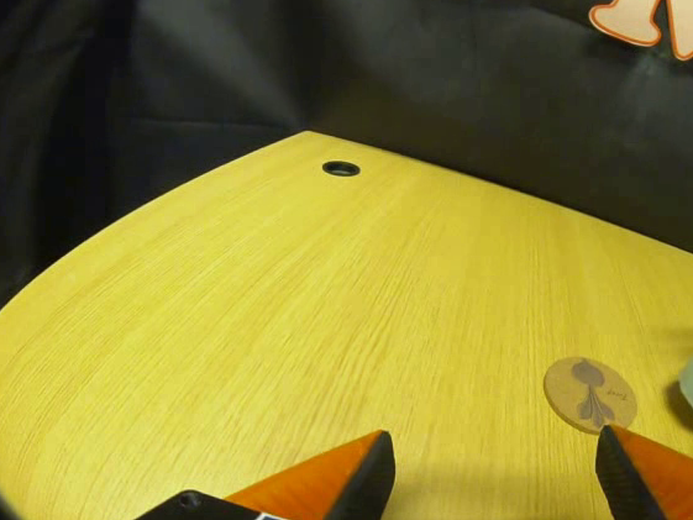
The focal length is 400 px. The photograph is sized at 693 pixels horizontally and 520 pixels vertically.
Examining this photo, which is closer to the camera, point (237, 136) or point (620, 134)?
point (620, 134)

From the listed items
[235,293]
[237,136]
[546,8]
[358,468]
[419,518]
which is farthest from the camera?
[237,136]

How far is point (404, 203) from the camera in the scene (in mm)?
481

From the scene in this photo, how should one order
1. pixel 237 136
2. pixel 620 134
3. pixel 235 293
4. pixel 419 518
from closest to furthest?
pixel 419 518, pixel 235 293, pixel 620 134, pixel 237 136

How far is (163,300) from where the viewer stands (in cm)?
28.4

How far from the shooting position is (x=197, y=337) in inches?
10.19

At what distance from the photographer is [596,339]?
0.970ft

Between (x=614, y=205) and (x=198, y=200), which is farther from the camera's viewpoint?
(x=614, y=205)

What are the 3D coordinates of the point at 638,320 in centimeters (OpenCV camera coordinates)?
(29.9, 7.3, 32.6)

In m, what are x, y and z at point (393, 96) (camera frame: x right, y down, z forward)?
(0.053, -0.286, 0.570)

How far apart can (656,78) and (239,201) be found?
0.60 m

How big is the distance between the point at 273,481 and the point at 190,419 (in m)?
0.12

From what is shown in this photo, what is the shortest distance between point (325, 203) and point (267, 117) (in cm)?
29.7

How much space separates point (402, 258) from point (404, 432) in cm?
20.1

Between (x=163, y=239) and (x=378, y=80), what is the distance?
415 mm

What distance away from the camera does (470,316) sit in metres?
0.31

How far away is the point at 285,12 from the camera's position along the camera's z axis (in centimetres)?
54.4

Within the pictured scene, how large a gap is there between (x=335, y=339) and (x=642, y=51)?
60.0 centimetres

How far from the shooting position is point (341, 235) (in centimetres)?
39.9

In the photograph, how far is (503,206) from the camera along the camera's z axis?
0.52m

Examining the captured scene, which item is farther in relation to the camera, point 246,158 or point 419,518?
point 246,158

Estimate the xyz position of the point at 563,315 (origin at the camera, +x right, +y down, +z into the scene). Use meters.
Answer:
(0.199, 0.059, 0.322)

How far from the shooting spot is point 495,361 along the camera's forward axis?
0.877 ft
